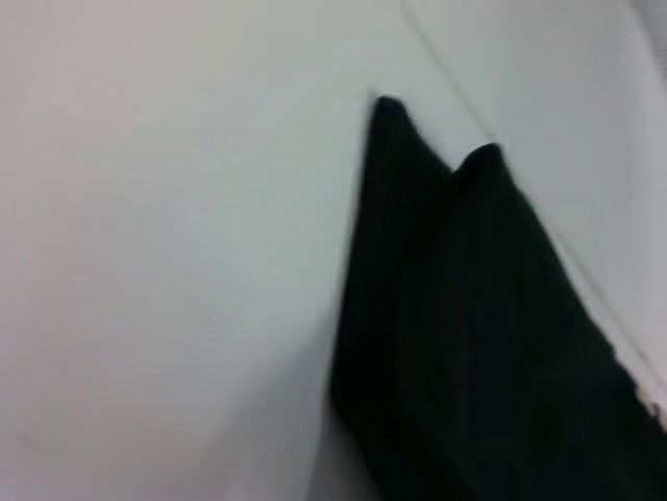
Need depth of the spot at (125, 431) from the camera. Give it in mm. I'd say 155 mm.
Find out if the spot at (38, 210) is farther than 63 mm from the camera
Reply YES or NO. YES
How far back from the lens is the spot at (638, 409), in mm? About 483 mm from the camera.
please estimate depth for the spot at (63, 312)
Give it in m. Estimated at 0.149 m.
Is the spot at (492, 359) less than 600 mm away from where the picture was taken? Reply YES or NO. YES
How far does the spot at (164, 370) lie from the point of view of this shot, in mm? The camera is 167 mm from the spot at (164, 370).
